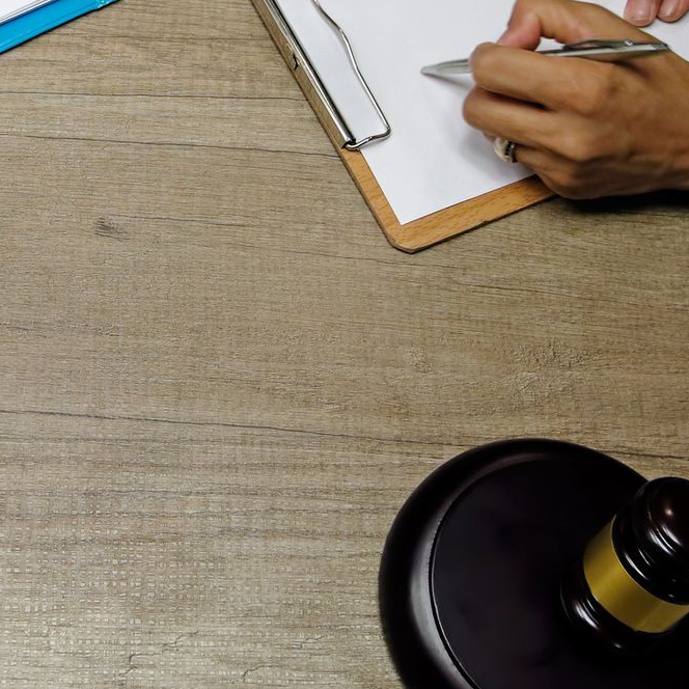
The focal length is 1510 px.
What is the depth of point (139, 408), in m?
0.719
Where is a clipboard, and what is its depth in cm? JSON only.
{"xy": [354, 89], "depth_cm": 78.7}
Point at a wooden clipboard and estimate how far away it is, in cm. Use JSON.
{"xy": [527, 185], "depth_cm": 77.7}
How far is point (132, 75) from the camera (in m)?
0.801
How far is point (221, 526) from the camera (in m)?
0.697
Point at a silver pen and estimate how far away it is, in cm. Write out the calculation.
Location: (566, 51)
Endpoints: (422, 71), (667, 46)
Apparent span = √((667 − 422)² + (71 − 46)²) = 246 px
True span ≈ 12.2 cm
Distance = focal length × true span ÷ apparent span = 1510 × 12.2 ÷ 246 = 74.9 cm
